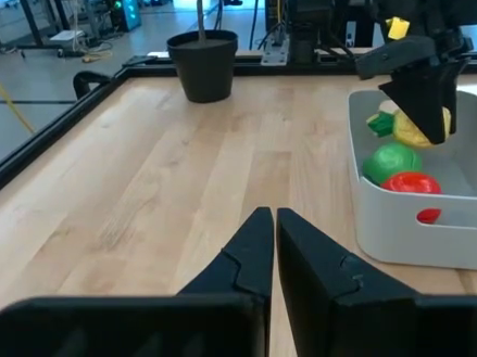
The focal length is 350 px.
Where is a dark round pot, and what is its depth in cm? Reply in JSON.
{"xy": [203, 60], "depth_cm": 55.5}
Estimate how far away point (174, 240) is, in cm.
34.1
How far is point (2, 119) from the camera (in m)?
2.672
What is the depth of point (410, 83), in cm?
32.2
